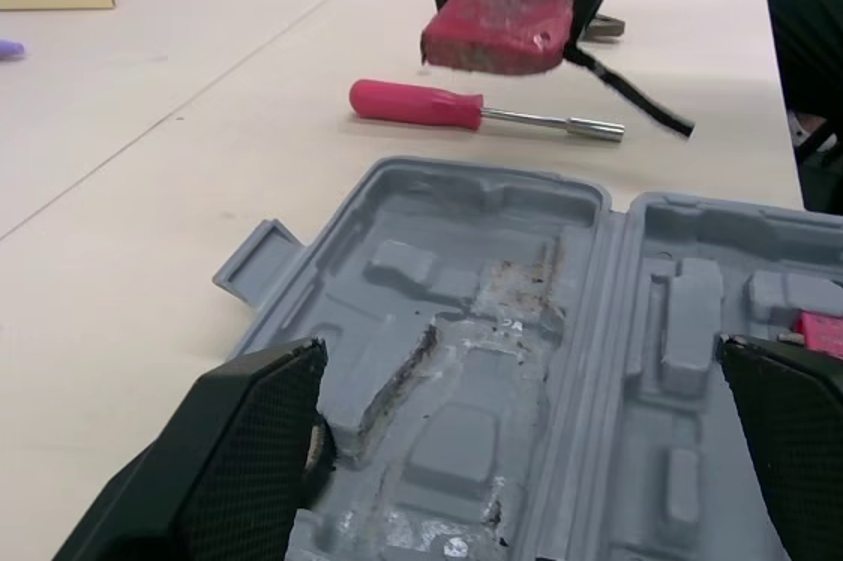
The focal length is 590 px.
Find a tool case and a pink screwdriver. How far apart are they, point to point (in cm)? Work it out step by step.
Tool case: at (525, 404), depth ≈ 20.9 cm
Pink screwdriver: at (375, 99), depth ≈ 37.1 cm
Difference across the image ≈ 18.4 cm
Depth difference = 37.1 − 20.9 = 16.2 cm
Distance = √(difference across the image² + depth difference²) = √(18.4² + 16.2²) = 24.5 cm
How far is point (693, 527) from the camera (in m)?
0.171
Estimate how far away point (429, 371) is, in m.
0.219
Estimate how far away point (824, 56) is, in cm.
95.4
